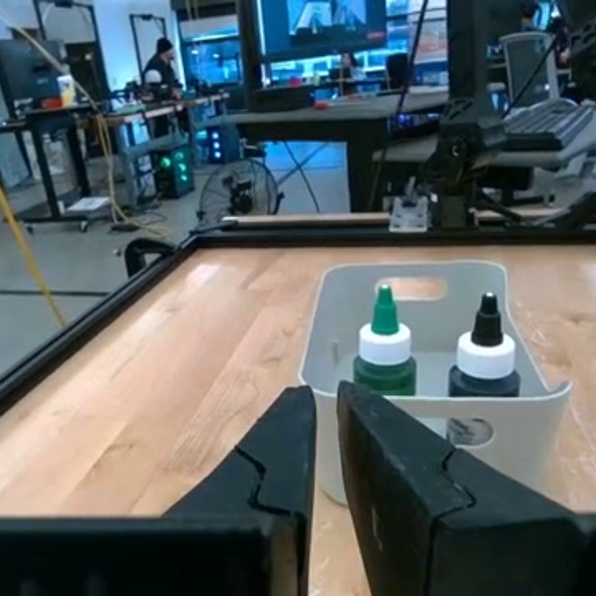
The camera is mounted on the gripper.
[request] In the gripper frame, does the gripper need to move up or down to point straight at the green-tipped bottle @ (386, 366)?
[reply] down
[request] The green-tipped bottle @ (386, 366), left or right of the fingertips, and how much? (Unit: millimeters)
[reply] right 51 mm
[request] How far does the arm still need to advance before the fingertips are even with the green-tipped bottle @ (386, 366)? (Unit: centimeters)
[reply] 16.2 cm
